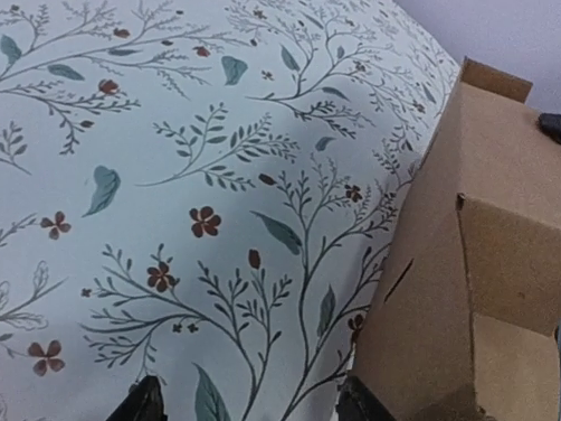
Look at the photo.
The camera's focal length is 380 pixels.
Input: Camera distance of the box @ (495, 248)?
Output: Around 112 mm
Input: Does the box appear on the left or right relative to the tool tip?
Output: Right
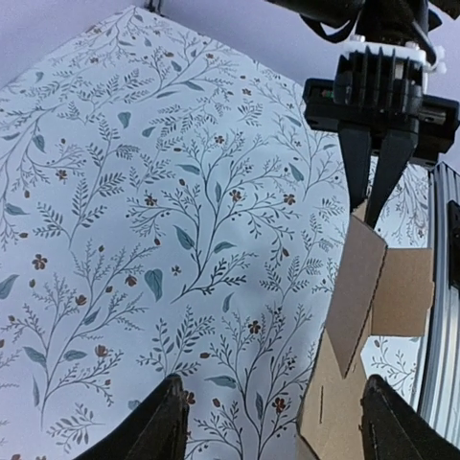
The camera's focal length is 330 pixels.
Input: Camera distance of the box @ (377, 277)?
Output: Around 129 mm
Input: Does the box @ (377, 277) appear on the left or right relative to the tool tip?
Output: Right
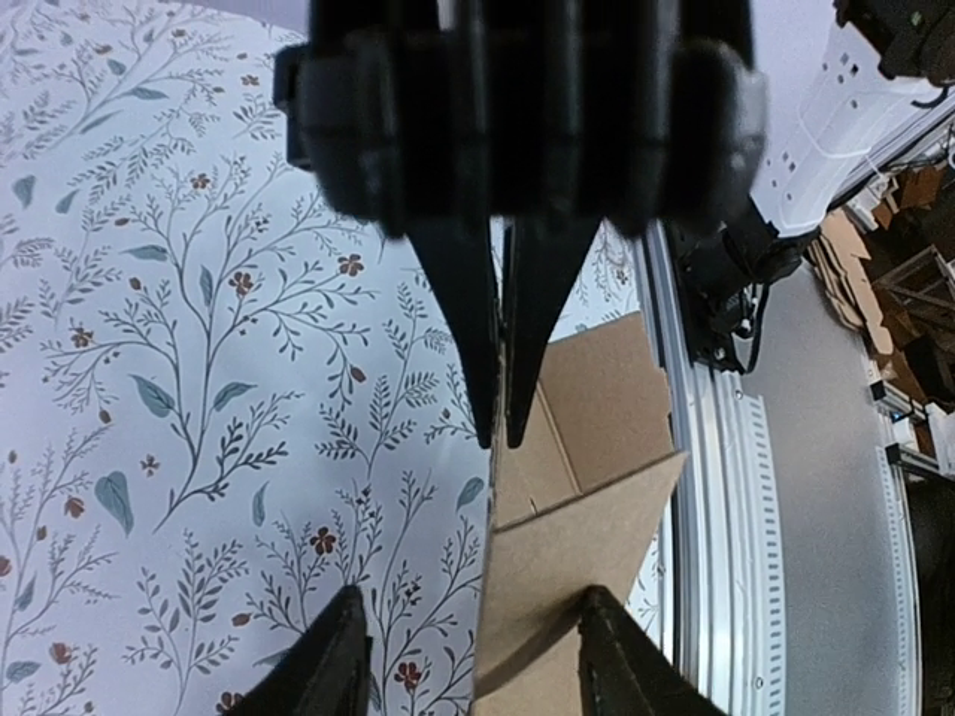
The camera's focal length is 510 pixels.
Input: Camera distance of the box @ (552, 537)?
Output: Around 74 mm
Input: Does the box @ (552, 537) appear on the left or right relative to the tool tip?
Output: Right
